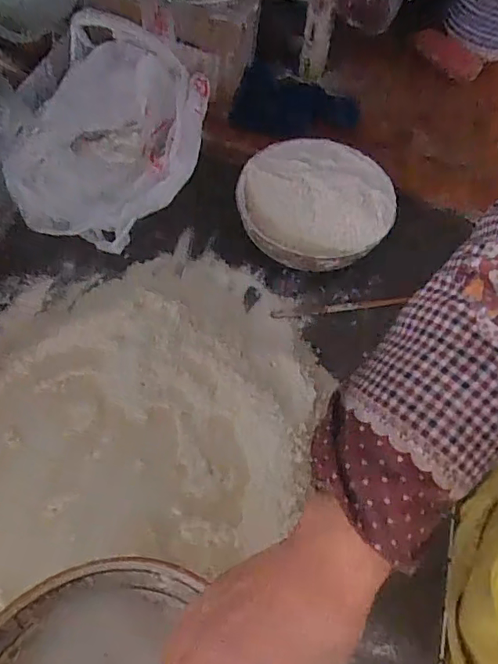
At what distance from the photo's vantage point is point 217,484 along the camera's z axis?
481 mm

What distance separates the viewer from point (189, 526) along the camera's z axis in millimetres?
470

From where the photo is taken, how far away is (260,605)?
279 mm

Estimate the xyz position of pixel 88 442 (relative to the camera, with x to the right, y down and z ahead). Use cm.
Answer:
(-15.5, 10.7, 49.7)

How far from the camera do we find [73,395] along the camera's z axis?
1.700 ft

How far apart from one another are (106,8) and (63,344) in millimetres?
406

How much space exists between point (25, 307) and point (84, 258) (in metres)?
0.087

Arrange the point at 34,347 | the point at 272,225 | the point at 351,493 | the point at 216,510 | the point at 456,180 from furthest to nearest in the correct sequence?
the point at 456,180, the point at 272,225, the point at 34,347, the point at 216,510, the point at 351,493

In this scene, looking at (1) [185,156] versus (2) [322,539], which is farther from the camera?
(1) [185,156]

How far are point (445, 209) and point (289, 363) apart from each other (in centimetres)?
34.4

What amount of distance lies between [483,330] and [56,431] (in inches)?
15.35

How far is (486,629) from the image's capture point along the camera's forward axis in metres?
0.369

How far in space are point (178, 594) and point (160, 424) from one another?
17.7 cm

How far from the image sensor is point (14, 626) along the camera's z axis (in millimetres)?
346

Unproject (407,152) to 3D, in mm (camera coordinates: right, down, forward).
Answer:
(228, -259, 743)

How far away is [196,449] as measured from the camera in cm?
49.6

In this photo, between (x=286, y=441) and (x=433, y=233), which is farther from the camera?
(x=433, y=233)

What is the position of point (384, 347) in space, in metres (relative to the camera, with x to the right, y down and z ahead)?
(0.086, 0.010, 0.328)

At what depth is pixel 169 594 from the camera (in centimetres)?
36.7

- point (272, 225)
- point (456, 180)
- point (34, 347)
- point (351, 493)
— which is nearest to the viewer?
point (351, 493)

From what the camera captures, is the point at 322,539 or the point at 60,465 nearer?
the point at 322,539

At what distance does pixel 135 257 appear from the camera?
24.15 inches

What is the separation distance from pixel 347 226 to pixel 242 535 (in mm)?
355
